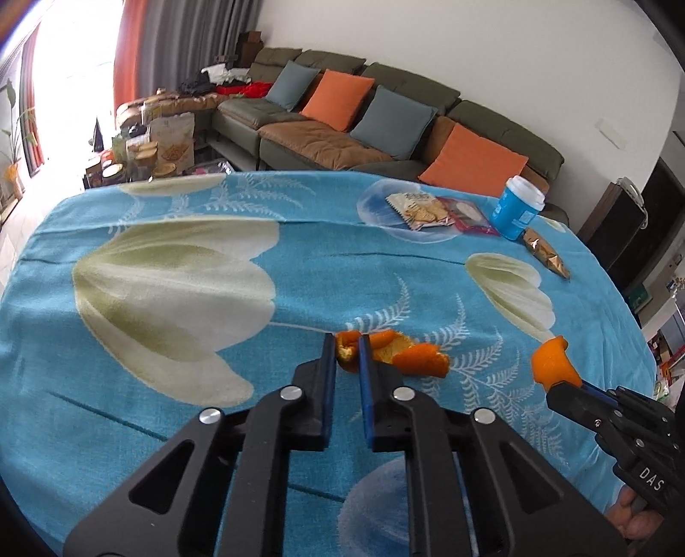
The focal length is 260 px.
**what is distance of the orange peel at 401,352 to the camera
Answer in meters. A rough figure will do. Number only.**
0.13

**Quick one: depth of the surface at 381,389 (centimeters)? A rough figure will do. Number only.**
8

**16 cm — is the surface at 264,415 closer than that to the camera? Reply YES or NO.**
YES

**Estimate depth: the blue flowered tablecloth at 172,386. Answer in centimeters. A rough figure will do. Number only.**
10

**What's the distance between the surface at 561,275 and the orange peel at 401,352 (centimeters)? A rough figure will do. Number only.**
31

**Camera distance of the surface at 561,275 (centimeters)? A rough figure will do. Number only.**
28

